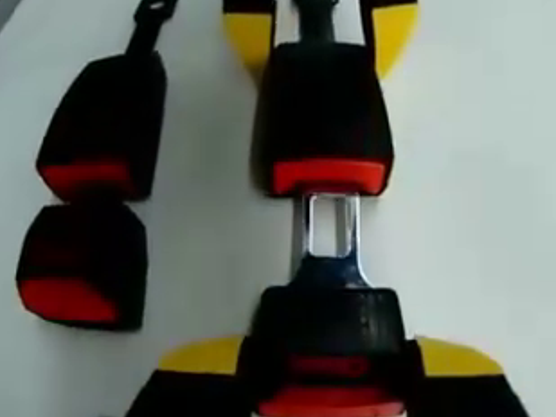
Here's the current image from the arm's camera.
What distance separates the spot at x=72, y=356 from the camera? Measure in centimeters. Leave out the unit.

13.7

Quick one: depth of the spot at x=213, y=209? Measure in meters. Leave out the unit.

0.161

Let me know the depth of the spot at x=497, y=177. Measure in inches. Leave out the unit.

6.3

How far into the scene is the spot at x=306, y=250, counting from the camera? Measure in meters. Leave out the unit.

0.141

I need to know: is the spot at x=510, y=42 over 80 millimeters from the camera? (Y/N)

Y

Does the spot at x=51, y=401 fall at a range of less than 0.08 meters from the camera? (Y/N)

N

